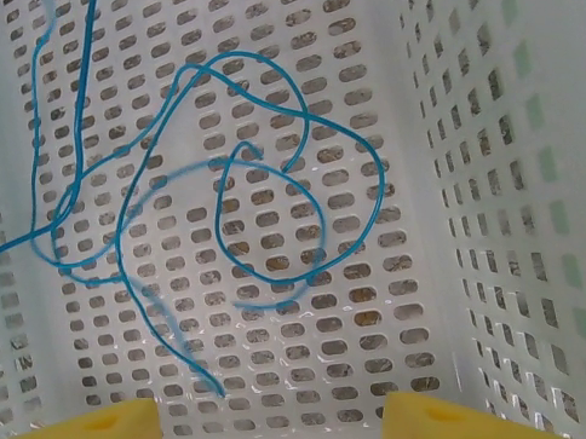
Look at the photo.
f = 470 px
<question>Range to pixel (346, 88), in inches?</question>
<answer>7.3 inches</answer>
<question>How far away from the viewer does pixel (230, 324) sit, in inches?</question>
<answer>8.0 inches</answer>
<question>What distance separates pixel (442, 203) from the camera, in inches?</question>
<answer>6.6 inches</answer>
